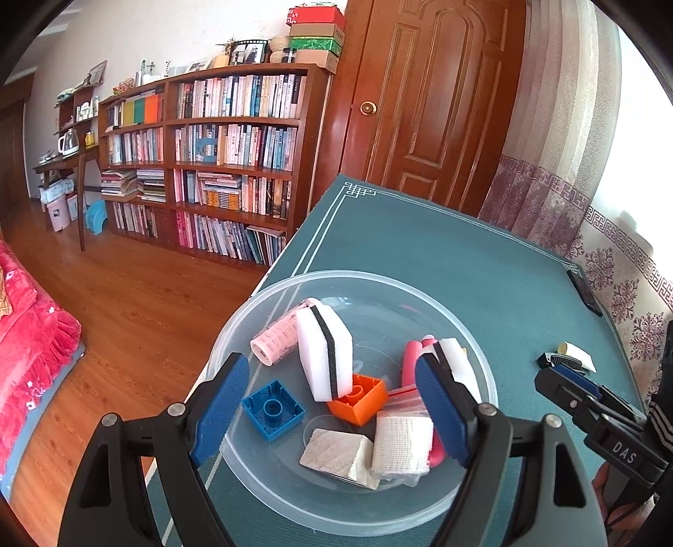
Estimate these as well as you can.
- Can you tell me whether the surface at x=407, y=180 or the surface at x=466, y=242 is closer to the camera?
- the surface at x=466, y=242
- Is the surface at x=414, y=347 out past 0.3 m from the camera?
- no
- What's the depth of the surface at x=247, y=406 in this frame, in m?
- roughly 0.146 m
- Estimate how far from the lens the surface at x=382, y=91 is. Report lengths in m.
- roughly 0.884 m
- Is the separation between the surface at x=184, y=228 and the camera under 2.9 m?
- yes
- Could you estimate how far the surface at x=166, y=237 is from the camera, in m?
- roughly 1.420 m
